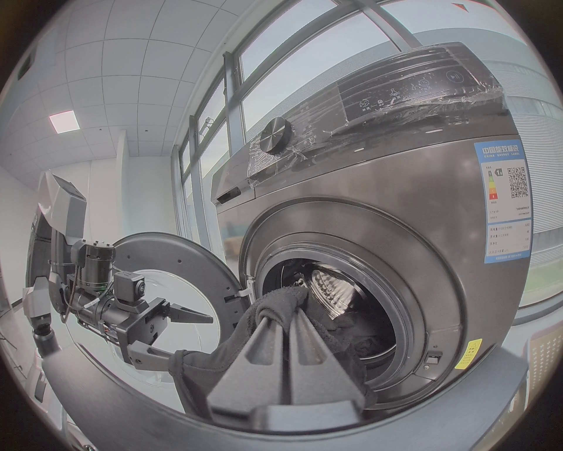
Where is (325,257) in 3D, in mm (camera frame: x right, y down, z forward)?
(58, 44, 199)

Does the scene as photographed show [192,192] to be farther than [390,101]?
Yes

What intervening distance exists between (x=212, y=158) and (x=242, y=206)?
2125mm

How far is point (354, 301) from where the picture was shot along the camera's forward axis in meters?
0.47

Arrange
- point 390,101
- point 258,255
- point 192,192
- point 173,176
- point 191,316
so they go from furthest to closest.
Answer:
point 173,176
point 192,192
point 258,255
point 191,316
point 390,101

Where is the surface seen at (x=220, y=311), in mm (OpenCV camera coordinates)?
(-148, 208, 324)

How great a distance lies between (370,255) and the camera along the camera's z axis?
16.3 cm

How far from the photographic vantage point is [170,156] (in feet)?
10.96

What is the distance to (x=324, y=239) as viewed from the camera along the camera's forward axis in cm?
20.6

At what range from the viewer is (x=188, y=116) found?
235.2 centimetres

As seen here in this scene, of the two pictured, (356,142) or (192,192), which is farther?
(192,192)

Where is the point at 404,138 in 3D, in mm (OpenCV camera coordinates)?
(116, -82, 108)

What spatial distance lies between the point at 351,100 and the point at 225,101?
1.82m

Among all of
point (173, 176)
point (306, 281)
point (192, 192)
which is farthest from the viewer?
point (173, 176)

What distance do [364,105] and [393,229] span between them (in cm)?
13.3

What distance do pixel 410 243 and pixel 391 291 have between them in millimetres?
60

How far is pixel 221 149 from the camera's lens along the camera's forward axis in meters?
1.77

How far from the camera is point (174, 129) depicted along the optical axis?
100.36 inches

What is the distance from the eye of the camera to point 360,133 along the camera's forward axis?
13.3cm

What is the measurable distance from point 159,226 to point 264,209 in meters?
4.02

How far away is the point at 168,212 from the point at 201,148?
6.651 feet

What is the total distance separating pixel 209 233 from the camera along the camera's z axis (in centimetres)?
232.1

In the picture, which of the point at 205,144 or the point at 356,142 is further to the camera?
the point at 205,144
